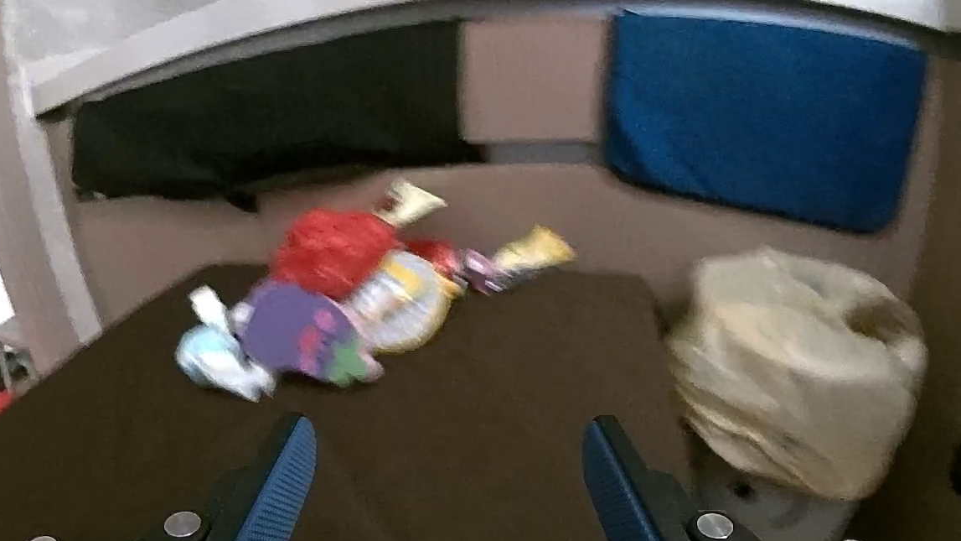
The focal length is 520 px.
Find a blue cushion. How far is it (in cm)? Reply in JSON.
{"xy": [796, 121], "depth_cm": 41.6}
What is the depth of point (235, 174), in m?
0.60
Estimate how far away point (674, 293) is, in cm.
53.8
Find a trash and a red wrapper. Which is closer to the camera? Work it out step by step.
Trash: pixel (796, 363), depth ≈ 31.0 cm
Red wrapper: pixel (326, 253), depth ≈ 38.5 cm
Compare the depths: 31.0 < 38.5
Closer: trash
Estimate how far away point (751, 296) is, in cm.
37.7
